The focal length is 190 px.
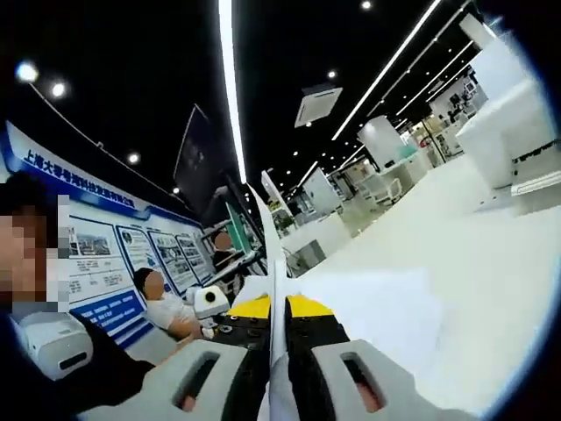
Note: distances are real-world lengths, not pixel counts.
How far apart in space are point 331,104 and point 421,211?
11.594 feet

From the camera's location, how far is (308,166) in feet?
16.63

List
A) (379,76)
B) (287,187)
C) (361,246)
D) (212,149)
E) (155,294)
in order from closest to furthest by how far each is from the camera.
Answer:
(361,246) → (212,149) → (155,294) → (379,76) → (287,187)

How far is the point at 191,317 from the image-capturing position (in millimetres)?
1126

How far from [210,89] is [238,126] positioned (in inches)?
29.18

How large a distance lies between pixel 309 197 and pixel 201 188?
2.50 meters

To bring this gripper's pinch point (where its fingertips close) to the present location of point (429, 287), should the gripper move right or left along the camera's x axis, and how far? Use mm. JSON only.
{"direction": "right", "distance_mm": 187}

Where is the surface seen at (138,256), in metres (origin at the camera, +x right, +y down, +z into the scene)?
(-1.754, 0.536, 1.765)

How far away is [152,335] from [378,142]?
6.73 meters

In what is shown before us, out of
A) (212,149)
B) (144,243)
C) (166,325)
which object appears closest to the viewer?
(212,149)

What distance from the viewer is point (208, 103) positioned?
2228mm

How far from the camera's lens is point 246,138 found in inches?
140.98

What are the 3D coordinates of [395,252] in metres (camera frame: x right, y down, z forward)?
(0.252, 0.084, 0.338)

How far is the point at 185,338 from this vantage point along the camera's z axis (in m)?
0.95

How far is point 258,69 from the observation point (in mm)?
2031

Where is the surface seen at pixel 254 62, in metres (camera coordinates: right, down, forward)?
(-0.342, -2.052, 1.877)

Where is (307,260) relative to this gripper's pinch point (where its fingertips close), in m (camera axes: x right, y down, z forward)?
(0.332, 0.528, 2.121)

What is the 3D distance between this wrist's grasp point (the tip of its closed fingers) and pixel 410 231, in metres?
0.40

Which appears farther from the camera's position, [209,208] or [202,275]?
[202,275]

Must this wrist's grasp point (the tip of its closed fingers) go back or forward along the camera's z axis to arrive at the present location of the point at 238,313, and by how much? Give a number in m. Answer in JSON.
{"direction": "back", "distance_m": 0.043}

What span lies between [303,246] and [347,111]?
13.585 feet

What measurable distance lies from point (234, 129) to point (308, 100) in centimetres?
134.0

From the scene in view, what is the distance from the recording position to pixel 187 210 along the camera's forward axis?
4.96m

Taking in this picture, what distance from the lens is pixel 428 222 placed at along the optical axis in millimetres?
338

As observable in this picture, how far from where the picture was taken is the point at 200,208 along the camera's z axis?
1043 millimetres

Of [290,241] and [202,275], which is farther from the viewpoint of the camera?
[202,275]

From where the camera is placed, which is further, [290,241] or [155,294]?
[290,241]
